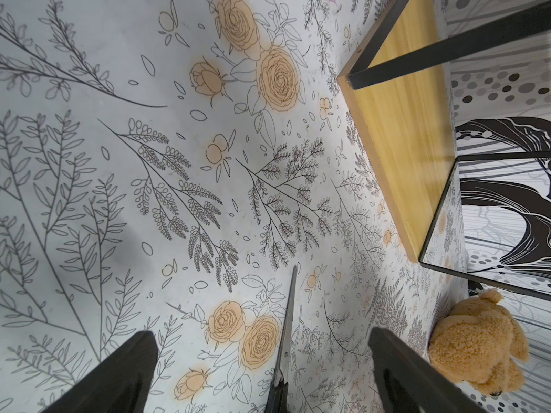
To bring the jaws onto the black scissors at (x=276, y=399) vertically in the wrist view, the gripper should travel 13.1 centimeters down.
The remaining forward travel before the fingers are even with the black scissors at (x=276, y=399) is 4.3 centimeters.
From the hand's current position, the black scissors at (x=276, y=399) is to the right.
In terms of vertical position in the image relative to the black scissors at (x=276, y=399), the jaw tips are further up.
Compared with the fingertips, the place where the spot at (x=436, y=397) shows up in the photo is lower.
